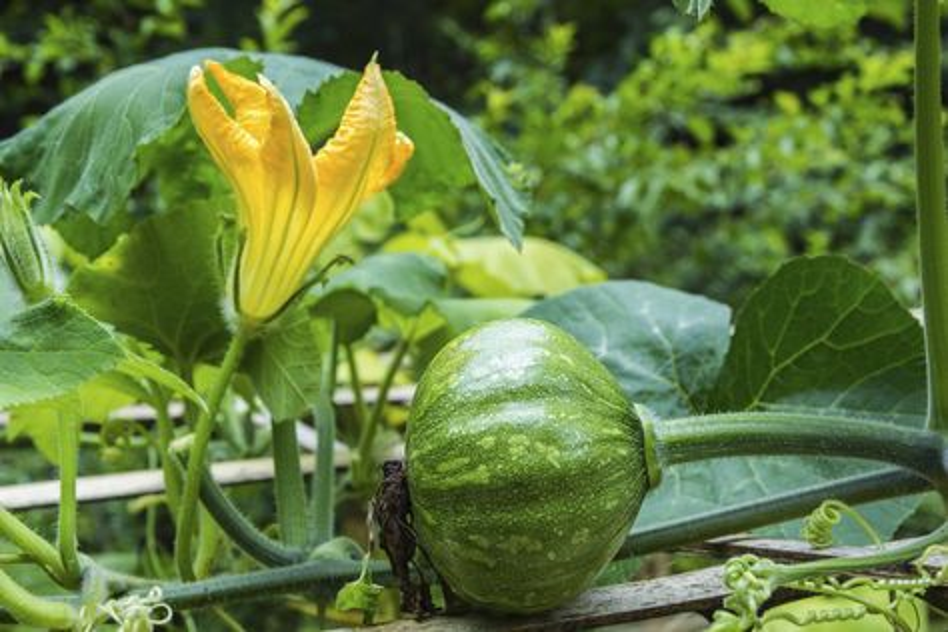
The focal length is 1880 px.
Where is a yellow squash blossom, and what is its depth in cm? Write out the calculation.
Location: (293, 175)
Edge pixels: (267, 319), (373, 61)
Size in the image = √((373 - 267)² + (319 - 61)²) = 279 px
True size ≈ 12.7 cm
Depth = focal length × true size / size in the image = 1880 × 12.7 / 279 = 85.6 cm
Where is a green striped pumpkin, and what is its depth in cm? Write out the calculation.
Location: (523, 467)
Edge pixels: (517, 319), (527, 611)
Size in the image = √((527 - 517)² + (611 - 319)²) = 292 px
True size ≈ 12.6 cm
Depth = focal length × true size / size in the image = 1880 × 12.6 / 292 = 81.1 cm
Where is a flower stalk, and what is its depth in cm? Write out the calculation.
Location: (203, 449)
Edge pixels: (181, 577), (241, 323)
Size in the image = √((241 - 181)² + (577 - 323)²) = 261 px
True size ≈ 12.4 cm
Depth = focal length × true size / size in the image = 1880 × 12.4 / 261 = 89.3 cm
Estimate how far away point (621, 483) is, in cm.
81.9
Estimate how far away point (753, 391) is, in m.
1.060
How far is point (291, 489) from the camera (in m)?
0.997
